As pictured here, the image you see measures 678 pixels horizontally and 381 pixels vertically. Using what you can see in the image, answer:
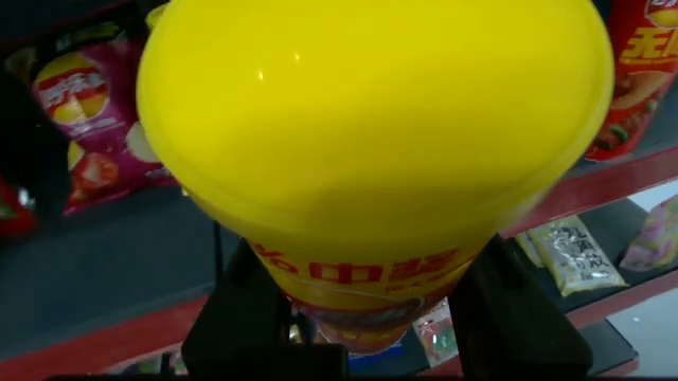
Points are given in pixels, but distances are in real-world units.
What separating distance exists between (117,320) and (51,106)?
245 mm

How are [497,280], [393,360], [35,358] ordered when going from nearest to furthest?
[497,280], [35,358], [393,360]

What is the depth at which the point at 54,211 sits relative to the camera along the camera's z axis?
41.2 cm

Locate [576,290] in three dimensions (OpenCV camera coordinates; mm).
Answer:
(473, 185, 684)

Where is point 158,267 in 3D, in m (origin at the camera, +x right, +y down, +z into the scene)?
(-0.174, 0.067, 0.331)

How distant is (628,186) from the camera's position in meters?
0.35

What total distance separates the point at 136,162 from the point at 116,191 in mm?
49

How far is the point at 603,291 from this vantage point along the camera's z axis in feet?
2.27

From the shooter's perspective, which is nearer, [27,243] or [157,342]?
[157,342]

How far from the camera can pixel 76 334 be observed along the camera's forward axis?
0.29 metres

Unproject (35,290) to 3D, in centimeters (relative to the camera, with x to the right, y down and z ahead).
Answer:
(-29.1, 8.9, 32.8)

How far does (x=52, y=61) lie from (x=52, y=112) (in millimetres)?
57

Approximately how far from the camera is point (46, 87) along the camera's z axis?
0.36m

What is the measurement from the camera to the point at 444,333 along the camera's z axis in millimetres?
636

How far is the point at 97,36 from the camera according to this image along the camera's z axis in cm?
38.1

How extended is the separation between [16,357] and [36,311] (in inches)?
1.57

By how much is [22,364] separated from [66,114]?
24.1 centimetres

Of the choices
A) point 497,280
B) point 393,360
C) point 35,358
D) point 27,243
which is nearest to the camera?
point 497,280

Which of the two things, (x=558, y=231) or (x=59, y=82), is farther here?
(x=558, y=231)

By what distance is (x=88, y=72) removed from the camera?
1.205 feet

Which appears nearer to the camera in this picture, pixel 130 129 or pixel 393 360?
pixel 130 129

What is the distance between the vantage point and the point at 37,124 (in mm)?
444

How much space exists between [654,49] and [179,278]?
1.495 ft
